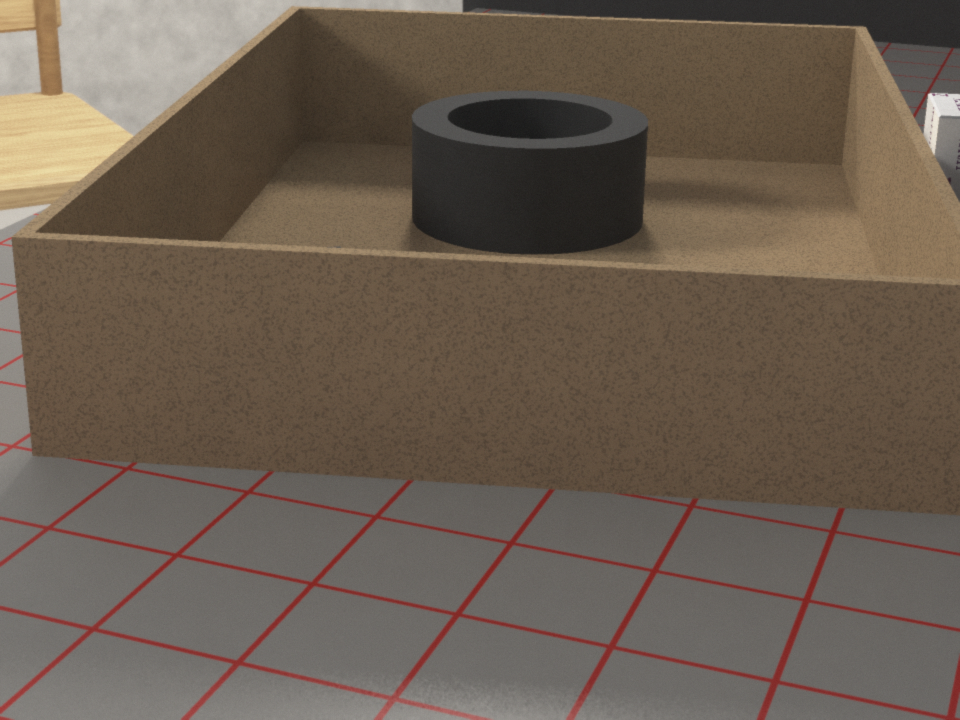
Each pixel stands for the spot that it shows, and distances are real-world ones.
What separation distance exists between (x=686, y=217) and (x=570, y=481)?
29.0cm

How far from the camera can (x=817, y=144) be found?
872 mm

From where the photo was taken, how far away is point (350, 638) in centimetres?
44.1

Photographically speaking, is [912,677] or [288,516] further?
[288,516]

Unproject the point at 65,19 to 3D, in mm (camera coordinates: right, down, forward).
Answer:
(-875, -719, 3500)

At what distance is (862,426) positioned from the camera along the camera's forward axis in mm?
505

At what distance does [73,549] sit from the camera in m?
0.484

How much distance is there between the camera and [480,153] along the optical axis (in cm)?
71.8

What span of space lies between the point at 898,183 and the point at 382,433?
264 millimetres

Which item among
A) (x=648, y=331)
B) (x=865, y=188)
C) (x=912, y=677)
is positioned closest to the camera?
(x=912, y=677)

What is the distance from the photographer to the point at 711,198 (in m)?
0.814

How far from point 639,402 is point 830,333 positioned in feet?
0.201

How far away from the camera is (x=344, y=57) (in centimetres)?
88.3

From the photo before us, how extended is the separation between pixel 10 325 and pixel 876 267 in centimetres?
36.4

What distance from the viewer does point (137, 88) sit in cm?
362.9

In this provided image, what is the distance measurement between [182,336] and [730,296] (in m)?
0.170

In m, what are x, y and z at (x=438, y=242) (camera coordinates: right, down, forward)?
(-0.019, -0.053, 0.744)

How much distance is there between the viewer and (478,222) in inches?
28.74

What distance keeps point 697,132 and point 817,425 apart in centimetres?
39.6

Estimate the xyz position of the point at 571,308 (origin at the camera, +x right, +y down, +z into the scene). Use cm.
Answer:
(2.8, -1.6, 50.1)

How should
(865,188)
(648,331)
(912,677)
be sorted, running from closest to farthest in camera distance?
(912,677)
(648,331)
(865,188)

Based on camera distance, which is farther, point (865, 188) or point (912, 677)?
point (865, 188)

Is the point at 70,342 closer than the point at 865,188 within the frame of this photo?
Yes
